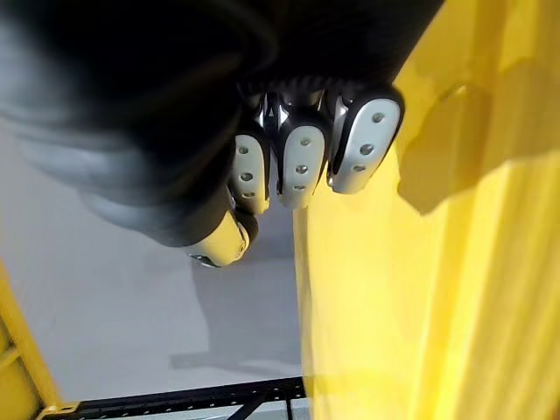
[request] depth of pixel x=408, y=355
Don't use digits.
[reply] Fifteen centimetres.
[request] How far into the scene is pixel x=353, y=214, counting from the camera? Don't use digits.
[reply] Twenty-three centimetres.
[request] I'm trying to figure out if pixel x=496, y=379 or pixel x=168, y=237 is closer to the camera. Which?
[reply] Pixel x=168, y=237.
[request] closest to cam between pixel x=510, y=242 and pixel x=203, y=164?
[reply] Pixel x=203, y=164.
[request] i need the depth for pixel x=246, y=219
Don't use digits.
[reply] Eleven centimetres.
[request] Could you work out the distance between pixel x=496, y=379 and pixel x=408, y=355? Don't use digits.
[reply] Four centimetres.
